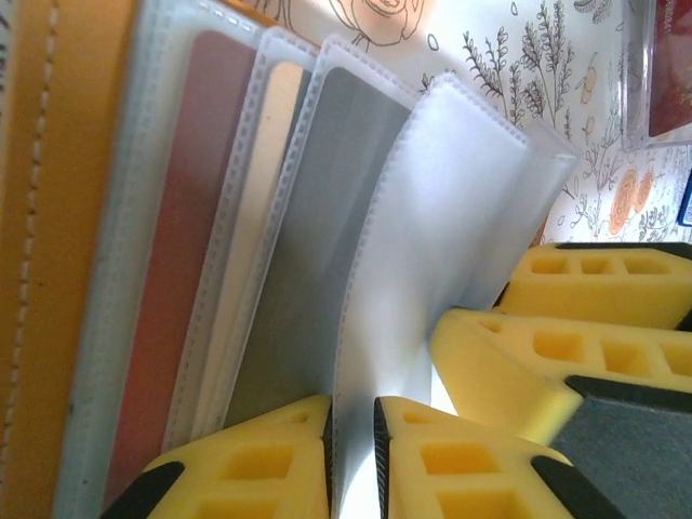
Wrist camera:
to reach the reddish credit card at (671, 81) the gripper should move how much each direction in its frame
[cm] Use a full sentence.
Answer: In the tool frame, the reddish credit card at (671, 81) is offset from the fingertips by 14.4 centimetres right, 6.2 centimetres up and 13.7 centimetres forward.
